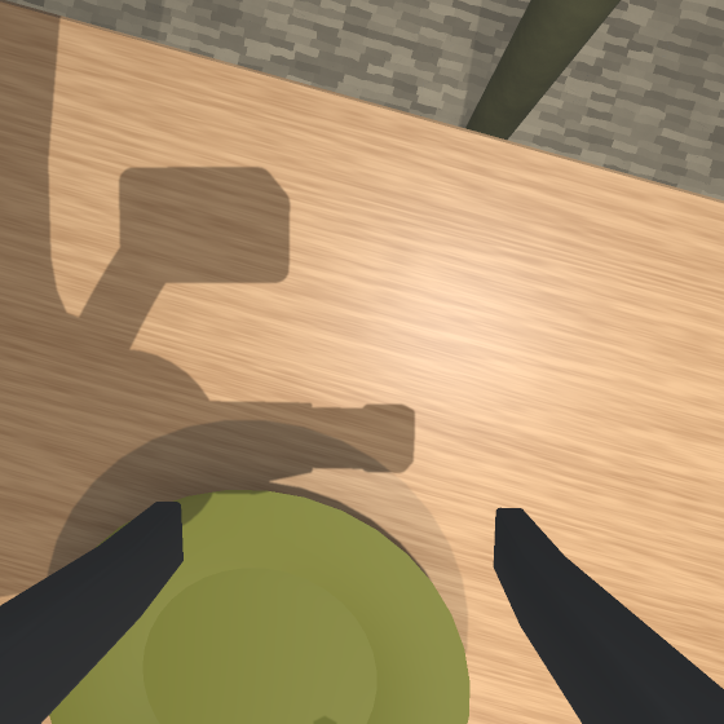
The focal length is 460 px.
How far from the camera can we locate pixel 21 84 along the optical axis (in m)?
0.22

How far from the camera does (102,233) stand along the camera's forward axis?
0.23 meters

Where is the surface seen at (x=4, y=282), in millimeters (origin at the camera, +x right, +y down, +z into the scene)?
(-182, -41, 234)

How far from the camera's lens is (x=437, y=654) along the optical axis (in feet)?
0.79

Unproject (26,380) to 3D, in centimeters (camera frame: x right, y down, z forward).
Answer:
(-17.6, 1.0, 24.1)

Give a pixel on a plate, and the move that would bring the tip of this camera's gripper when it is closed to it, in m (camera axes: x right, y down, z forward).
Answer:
(282, 627), offset (-0.037, 0.097, 0.125)

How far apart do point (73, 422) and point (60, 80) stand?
0.17 m

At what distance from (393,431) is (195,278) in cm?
12.7

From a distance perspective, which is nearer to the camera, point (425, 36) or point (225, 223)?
point (225, 223)

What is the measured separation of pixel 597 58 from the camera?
1061 millimetres

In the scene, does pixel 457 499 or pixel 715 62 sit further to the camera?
pixel 715 62

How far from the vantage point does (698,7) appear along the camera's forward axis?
104.0 centimetres

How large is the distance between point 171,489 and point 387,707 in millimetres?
168

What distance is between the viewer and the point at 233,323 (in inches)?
9.18

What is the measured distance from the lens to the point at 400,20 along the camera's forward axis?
41.90 inches

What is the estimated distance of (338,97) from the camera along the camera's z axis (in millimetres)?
217

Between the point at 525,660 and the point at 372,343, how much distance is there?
194mm
